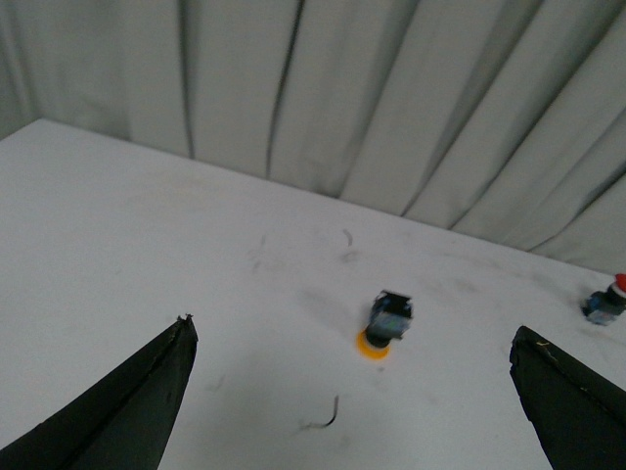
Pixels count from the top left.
(1) What depth would a depth sensor at the camera report for the yellow button located at (385,325) (mm)?
Solution: That's 388 mm.
(2) I need to know: is the spot at (320,455) nearer the camera than the spot at (335,281) is?
Solution: yes
(3) From the yellow button located at (385,325), how far is the spot at (31,52) (mm)?
Solution: The distance is about 583 mm.
(4) Say the depth of the spot at (423,183). Measure in mm.
Solution: Maybe 583 mm.
(5) Of the spot at (31,52) and the spot at (139,428), which lies nearer to the camera?
Solution: That would be the spot at (139,428).
(6) Camera-to-spot at (301,129) range (mm)?
Solution: Approximately 546 mm.
(7) does the camera sit more than 400 mm from the spot at (429,240)
Solution: yes
(8) Q: distance between the spot at (301,129) and the spot at (423,183) (mm)?
Solution: It's about 197 mm.
